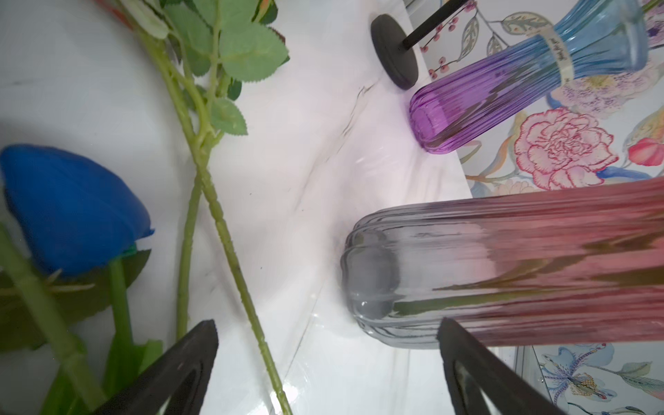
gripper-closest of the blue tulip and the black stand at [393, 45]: blue tulip
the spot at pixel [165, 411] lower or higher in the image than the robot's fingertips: lower
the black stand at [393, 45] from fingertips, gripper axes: 0.096 m to the right; 0.127 m up; 0.345 m forward
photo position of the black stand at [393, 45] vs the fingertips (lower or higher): higher
